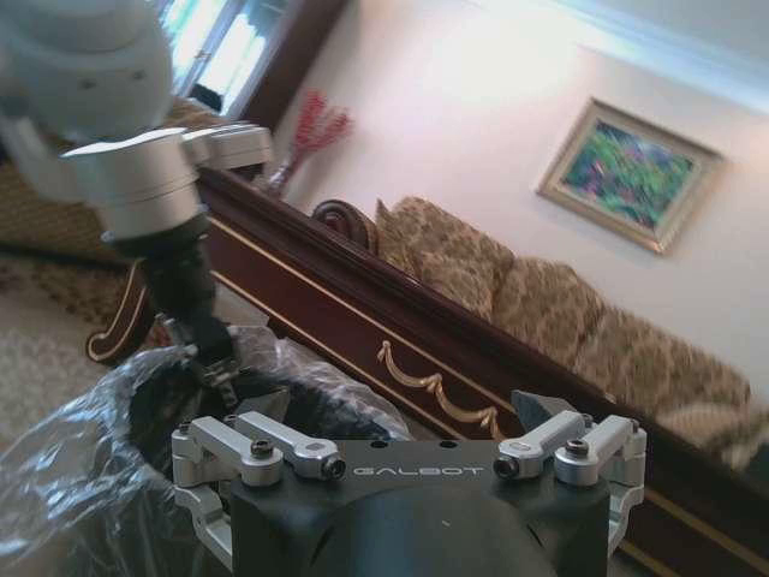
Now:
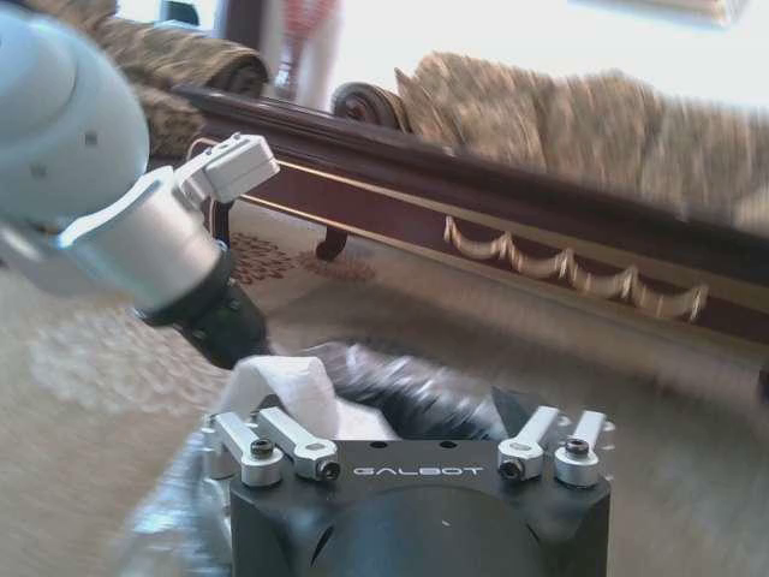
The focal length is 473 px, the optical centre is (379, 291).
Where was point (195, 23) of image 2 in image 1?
[217, 109]
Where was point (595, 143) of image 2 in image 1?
[539, 324]
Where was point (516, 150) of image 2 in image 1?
[467, 307]
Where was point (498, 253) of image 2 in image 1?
[426, 386]
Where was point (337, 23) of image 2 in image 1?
[341, 150]
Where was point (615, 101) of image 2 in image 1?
[564, 293]
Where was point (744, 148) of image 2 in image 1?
[664, 369]
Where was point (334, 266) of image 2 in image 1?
hidden
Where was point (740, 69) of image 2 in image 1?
[667, 300]
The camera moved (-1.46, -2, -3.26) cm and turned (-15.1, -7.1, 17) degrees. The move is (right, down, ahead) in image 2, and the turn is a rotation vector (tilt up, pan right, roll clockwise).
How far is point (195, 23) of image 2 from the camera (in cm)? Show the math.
In image 1: (217, 109)
Lens distortion: small
With the camera's turn undone = (217, 109) rotated by (15.1, 7.1, -17) degrees = (194, 16)
Parallax in y = 16 - 23 = -7 px, too small to triangulate
Depth by eye ≈ 281.9 cm
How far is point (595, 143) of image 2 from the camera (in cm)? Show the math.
In image 1: (539, 324)
Lens distortion: small
With the camera's turn undone = (539, 324) rotated by (15.1, 7.1, -17) degrees = (597, 136)
Parallax in y = 136 - 143 = -7 px, too small to triangulate
Depth by eye ≈ 231.3 cm
